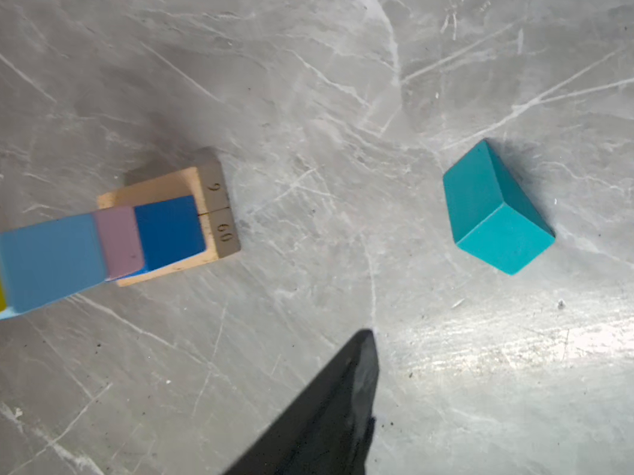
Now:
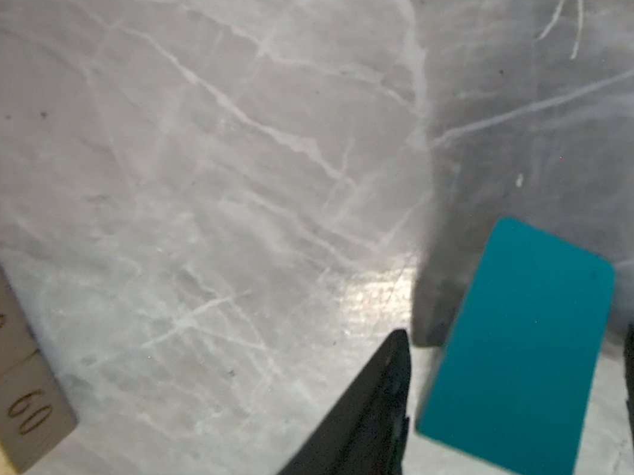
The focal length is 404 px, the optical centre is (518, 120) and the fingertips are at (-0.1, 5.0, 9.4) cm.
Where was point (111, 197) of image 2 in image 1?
[270, 124]
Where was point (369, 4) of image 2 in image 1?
[376, 28]
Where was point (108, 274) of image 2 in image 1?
[265, 162]
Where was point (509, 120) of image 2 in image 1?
[431, 69]
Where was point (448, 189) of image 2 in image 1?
[408, 103]
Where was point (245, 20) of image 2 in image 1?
[329, 40]
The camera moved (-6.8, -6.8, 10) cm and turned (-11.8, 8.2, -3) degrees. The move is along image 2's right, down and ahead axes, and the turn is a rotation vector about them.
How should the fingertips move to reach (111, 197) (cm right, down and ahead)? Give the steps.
In image 1: (270, 124)
Lens distortion: small
With the camera's turn undone = (270, 124) rotated by (11.8, -8.2, 3) degrees = (177, 19)
Shift in y = 19 - 197 = -178 px
Pixels from centre = 19 - 120 = -101 px
Depth = (focal length * move down - pixels from centre * move ahead) / shift = (404 * (-6.8) - (-101) * 10) / (-178) = (-2747.2 - (-1010)) / (-178) = -1737.2 / (-178) = 9.8 cm
Right of the camera = (x - centre x) * depth / focal length = (111 - 518) * 9.8 / 404 = -9.9 cm
Down from the camera = (y - centre y) * depth / focal length = (197 - 120) * 9.8 / 404 = 1.9 cm
Offset = (right, down, depth) - fingertips = (-9.9, 1.9, 9.8) - (-0.1, 5.0, 9.4) = (-9.8, -3.1, 0.4) cm
Between the fingers? no
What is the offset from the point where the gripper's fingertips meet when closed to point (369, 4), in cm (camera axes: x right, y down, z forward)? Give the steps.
In image 1: (376, 28)
Lens distortion: small, but non-square pixels can throw off triangulation
Depth ≈ 8.4 cm
Right of the camera = (x - centre x) * depth / focal length = (369 - 518) * 8.4 / 404 = -3.1 cm
Down from the camera = (y - centre y) * depth / focal length = (4 - 120) * 8.4 / 404 = -2.4 cm
Offset = (right, down, depth) - fingertips = (-3.1, -2.4, 8.4) - (-0.1, 5.0, 9.4) = (-3.0, -7.4, -1.0) cm
Between the fingers? no
